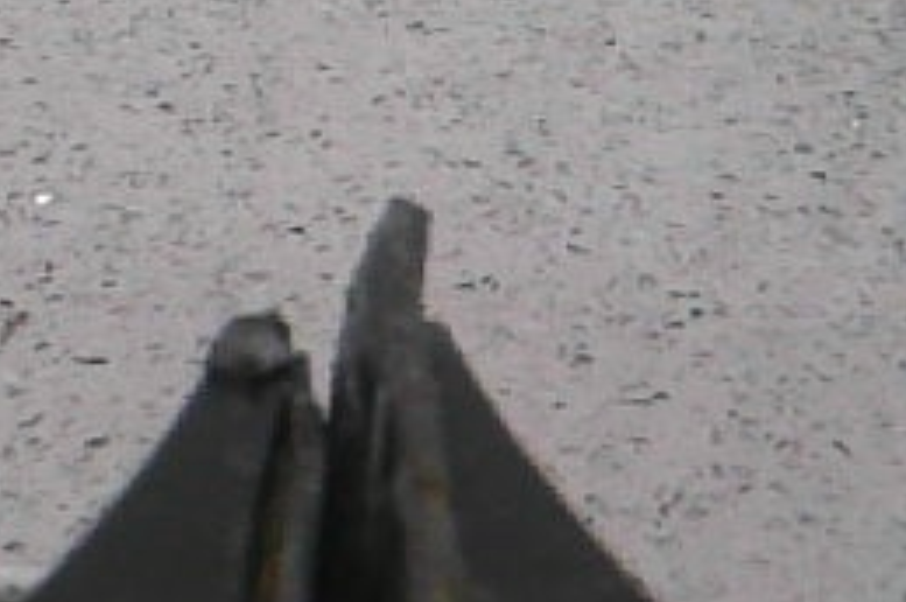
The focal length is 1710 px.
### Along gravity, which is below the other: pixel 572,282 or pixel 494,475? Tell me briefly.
The one that's lower is pixel 572,282.

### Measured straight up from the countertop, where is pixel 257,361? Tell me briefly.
Measured up from the countertop, pixel 257,361 is at 80 millimetres.

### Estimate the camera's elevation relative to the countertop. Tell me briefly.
The lens's height over the countertop is 145 millimetres.

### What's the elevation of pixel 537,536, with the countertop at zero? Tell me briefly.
Relative to the countertop, the height of pixel 537,536 is 86 millimetres.

